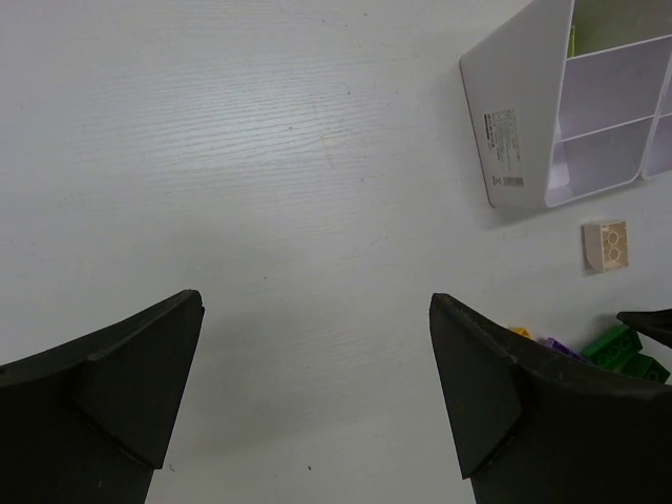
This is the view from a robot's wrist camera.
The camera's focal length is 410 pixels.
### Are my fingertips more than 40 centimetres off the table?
No

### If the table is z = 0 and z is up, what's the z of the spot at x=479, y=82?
2.6 centimetres

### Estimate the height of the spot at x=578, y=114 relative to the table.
3.8 centimetres

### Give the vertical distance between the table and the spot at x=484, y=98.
2.8 centimetres

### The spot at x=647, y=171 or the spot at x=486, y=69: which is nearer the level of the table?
The spot at x=486, y=69

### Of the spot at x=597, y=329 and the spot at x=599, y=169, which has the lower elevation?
The spot at x=597, y=329

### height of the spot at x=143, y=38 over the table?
0.0 centimetres

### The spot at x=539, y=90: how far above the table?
9.2 centimetres

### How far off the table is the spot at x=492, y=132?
3.0 centimetres

